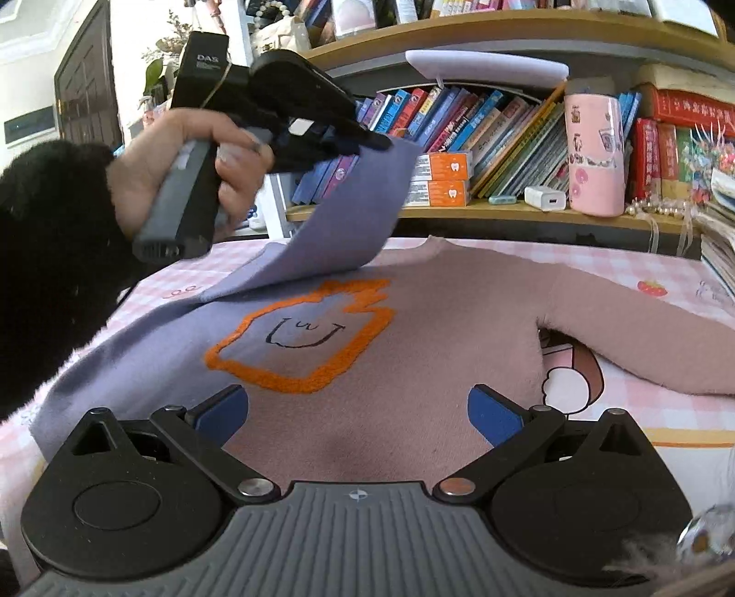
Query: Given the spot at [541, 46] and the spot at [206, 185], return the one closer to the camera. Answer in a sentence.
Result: Of the spot at [541, 46] and the spot at [206, 185], nearest the camera position is the spot at [206, 185].
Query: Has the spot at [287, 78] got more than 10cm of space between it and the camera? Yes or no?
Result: Yes
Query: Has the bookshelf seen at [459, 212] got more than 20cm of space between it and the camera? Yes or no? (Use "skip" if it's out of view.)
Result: Yes
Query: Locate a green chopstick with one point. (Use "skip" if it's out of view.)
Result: skip
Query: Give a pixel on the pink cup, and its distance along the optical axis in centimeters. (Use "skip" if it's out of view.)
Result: [594, 151], 31.8cm
